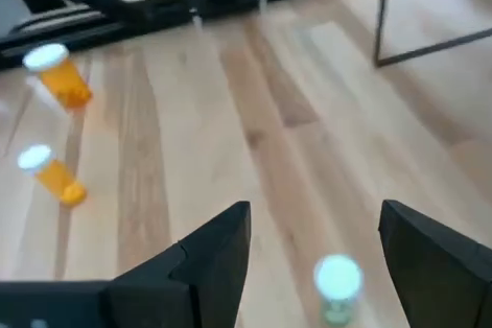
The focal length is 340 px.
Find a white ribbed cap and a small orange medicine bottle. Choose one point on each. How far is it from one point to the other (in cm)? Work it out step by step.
White ribbed cap: at (337, 274), depth ≈ 19.1 cm
Small orange medicine bottle: at (36, 160), depth ≈ 28.3 cm
Offset across the image ≈ 25.0 cm
Depth offset = 28.3 - 19.1 = 9.2 cm
Total distance = √(offset across the image² + depth offset²) = √(25.0² + 9.2²) = 26.6 cm
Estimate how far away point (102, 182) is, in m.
0.340
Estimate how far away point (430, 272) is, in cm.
7.6
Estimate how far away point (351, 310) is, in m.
0.233
